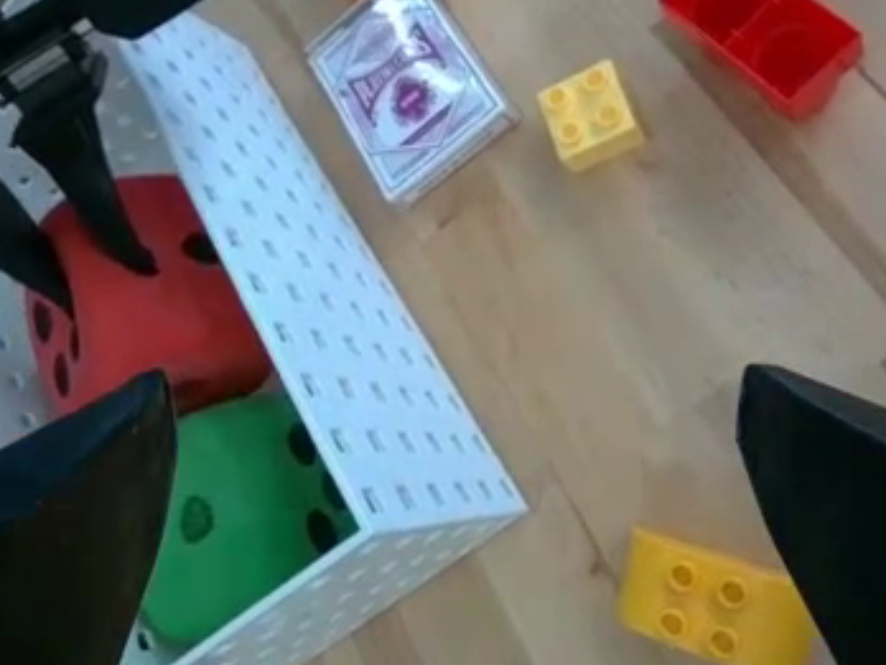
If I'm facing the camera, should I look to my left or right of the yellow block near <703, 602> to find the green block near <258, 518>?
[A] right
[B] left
A

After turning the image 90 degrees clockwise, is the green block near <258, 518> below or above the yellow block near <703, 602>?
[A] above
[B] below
A

